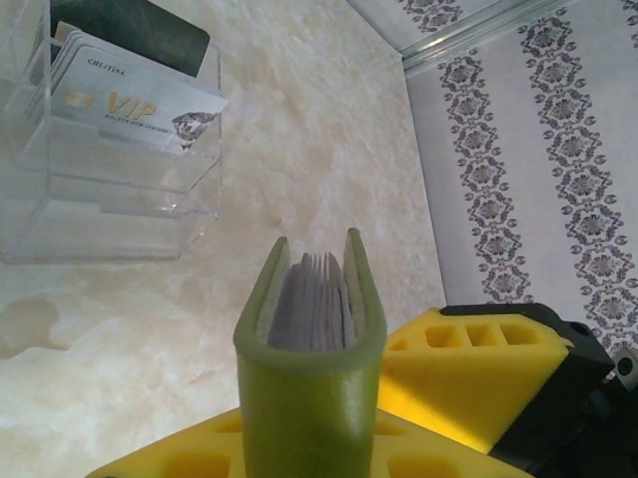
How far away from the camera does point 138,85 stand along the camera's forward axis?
8.95 inches

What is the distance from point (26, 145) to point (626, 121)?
725 mm

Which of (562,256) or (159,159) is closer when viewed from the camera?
(159,159)

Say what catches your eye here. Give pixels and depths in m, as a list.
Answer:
- card holder (307, 387): 0.046 m

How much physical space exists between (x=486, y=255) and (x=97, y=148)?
0.620 m

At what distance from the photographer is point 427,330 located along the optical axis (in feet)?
0.490

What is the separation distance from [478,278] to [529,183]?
0.536 ft

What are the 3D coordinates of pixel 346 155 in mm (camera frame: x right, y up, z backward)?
(31, 93, -532)

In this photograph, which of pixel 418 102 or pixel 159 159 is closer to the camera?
pixel 159 159

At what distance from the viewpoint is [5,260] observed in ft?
0.693

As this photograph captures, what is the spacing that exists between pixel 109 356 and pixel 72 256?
0.056 m

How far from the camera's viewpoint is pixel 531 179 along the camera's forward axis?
0.719 metres

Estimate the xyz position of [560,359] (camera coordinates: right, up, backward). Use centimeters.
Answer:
(7.2, -3.6, -13.8)

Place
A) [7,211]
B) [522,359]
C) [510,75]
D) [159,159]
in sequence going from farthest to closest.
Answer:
[510,75] > [159,159] > [7,211] > [522,359]

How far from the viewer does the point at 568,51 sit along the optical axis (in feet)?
2.340

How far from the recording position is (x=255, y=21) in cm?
44.1

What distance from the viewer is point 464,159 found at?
78.2 cm

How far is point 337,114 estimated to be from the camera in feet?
1.760
